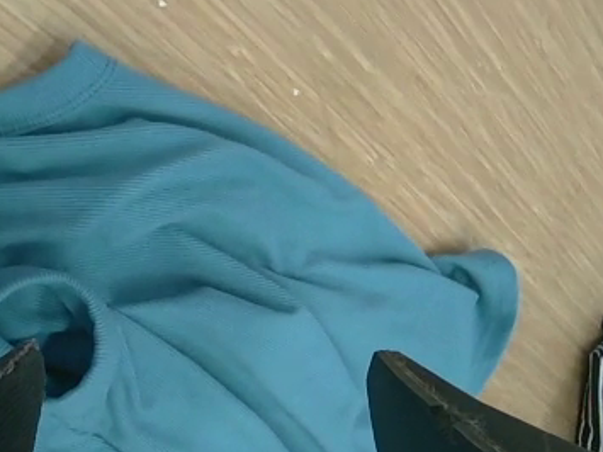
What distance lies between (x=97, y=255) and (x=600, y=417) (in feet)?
1.46

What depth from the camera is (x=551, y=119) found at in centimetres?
47.7

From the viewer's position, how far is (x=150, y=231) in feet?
0.92

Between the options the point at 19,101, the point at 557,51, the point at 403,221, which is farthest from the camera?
the point at 557,51

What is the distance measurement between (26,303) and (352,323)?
0.18 metres

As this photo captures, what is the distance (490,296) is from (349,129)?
0.15 m

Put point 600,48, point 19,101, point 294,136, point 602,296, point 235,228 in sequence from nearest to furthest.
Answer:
point 19,101, point 235,228, point 294,136, point 600,48, point 602,296

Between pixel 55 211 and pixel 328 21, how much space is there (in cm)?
17.1

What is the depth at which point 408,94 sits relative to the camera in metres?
0.39

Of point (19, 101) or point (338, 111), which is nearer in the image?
point (19, 101)

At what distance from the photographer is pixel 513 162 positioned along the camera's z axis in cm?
45.8

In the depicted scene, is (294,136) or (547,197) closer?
(294,136)

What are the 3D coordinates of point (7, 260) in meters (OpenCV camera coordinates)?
(-0.110, 0.013, 0.239)

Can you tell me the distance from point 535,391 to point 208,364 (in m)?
0.32

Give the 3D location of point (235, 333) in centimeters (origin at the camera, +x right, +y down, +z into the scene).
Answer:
(-3.0, 4.9, 29.9)

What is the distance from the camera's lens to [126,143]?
0.27 meters

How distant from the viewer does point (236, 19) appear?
0.31 metres

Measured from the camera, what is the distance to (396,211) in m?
0.39

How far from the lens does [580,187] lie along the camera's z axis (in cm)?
51.3

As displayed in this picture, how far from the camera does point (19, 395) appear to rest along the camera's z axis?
0.12 m

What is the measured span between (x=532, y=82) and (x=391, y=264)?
0.17 meters

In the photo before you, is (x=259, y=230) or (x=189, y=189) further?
(x=259, y=230)

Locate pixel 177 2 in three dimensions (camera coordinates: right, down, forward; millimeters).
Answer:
(-54, -95, 288)
